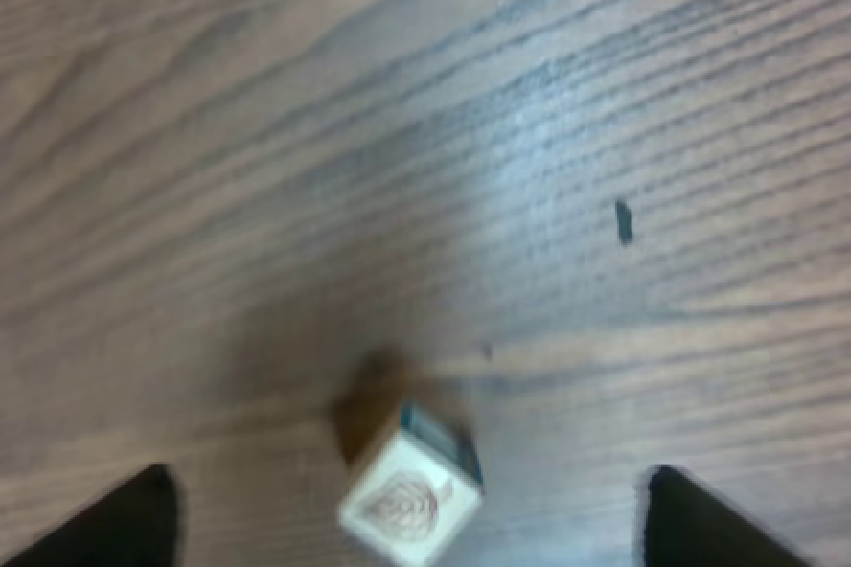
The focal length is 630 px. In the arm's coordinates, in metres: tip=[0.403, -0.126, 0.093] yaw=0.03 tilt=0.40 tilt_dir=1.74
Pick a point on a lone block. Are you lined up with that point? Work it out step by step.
Lone block: at (411, 495)
Spot straight below the gripper: (418, 366)
Error right in the picture ~ -0.001 m
Error up in the picture ~ -0.029 m
Picture right, in the arm's axes = (cos(yaw), sin(yaw)) = (cos(0.03), sin(0.03)) = (1.000, 0.030)
Picture up, in the arm's axes = (-sin(yaw), cos(yaw)) = (-0.030, 1.000)
Move = error right * picture right + error up * picture up = -0.001 * (1.000, 0.030) + (-0.029) * (-0.030, 1.000) = (0.000, -0.029) m
Goal = tip + move = (0.403, -0.126) + (0.000, -0.029) = (0.403, -0.155) m
Distance to move = sqrt(0.000**2 + (-0.029)**2) = 0.029 m
Lined up (within 0.02 m)? 0.029 >= 0.02, so no
